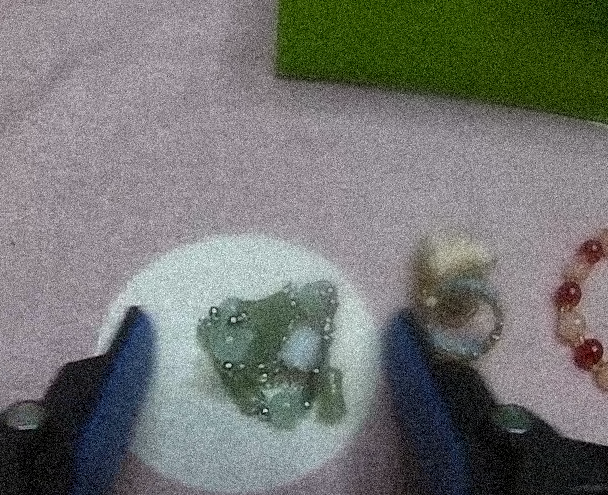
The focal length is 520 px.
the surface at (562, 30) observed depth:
15 centimetres.
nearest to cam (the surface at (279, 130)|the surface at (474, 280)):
The surface at (474, 280).
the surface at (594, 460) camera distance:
7 centimetres.
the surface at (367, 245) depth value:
15 centimetres.
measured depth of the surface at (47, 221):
14 centimetres.
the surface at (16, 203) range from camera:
14 centimetres.
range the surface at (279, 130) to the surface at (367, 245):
5 centimetres.
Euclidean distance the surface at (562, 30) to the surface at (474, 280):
9 centimetres.
